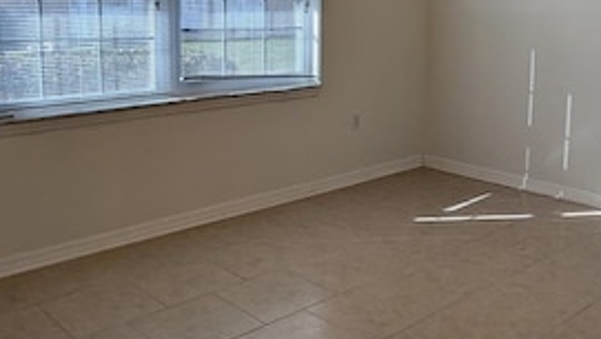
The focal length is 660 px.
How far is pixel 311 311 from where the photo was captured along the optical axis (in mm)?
2822

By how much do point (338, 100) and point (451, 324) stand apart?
6.68 feet

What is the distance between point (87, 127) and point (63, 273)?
69 centimetres

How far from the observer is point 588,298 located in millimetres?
2895

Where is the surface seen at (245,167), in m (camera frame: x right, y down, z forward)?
(-0.32, -0.02, 3.99)

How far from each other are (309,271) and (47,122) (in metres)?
1.41

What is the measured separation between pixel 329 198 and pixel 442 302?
60.8 inches

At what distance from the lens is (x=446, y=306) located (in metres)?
2.84

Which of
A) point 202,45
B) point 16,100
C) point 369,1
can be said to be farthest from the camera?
point 369,1

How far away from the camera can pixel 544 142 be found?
4292 mm

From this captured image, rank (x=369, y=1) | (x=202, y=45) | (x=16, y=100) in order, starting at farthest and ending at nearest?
(x=369, y=1), (x=202, y=45), (x=16, y=100)

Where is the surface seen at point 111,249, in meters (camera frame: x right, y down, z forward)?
(-0.95, 0.39, 3.48)

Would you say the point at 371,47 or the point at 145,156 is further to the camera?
the point at 371,47

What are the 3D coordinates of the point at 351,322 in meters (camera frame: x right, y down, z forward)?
(0.21, 0.60, 2.72)

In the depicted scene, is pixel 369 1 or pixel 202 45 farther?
pixel 369 1

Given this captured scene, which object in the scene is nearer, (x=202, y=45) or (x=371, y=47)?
(x=202, y=45)

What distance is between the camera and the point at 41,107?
3.17 meters

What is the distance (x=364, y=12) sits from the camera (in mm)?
4396

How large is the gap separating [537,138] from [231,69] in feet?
6.75

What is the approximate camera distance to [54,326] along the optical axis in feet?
8.92

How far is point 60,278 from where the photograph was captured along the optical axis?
3.16 meters

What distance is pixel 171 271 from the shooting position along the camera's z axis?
3211 millimetres

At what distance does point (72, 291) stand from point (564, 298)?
213 cm
